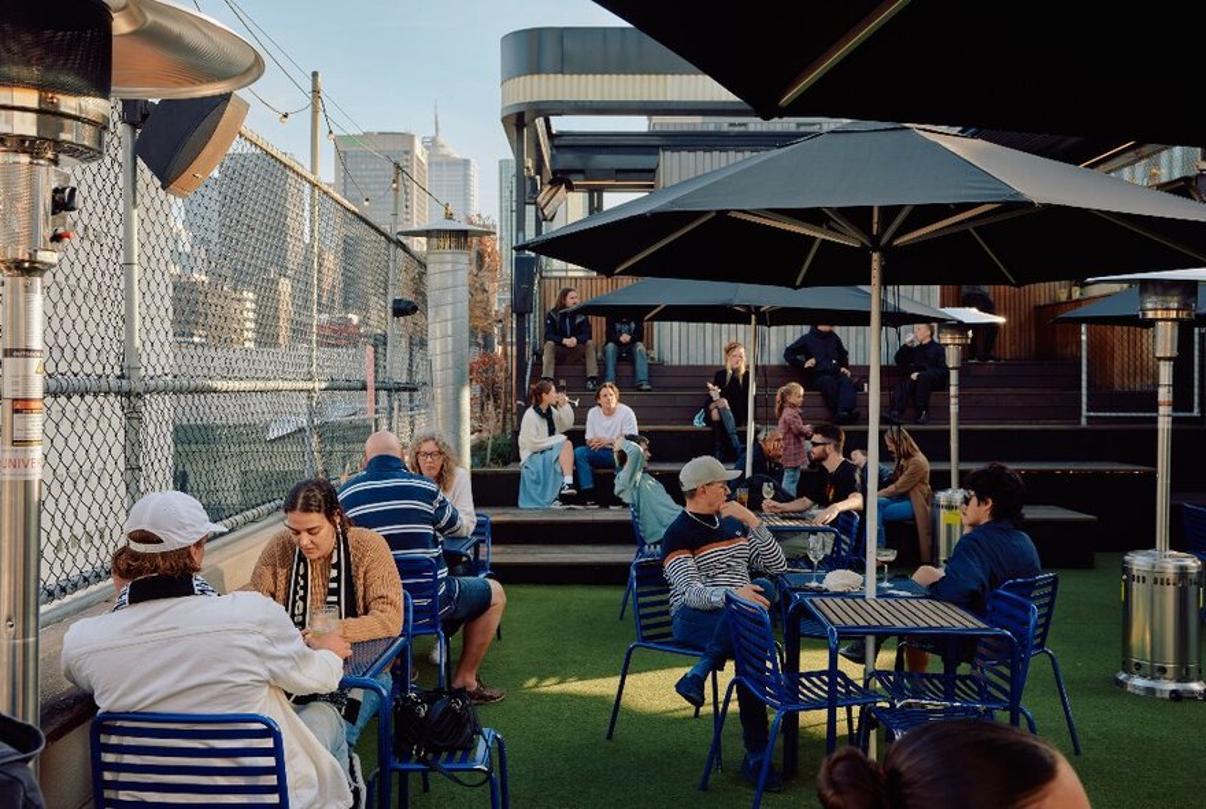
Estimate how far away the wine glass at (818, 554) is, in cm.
702.0
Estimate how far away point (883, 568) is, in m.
5.992
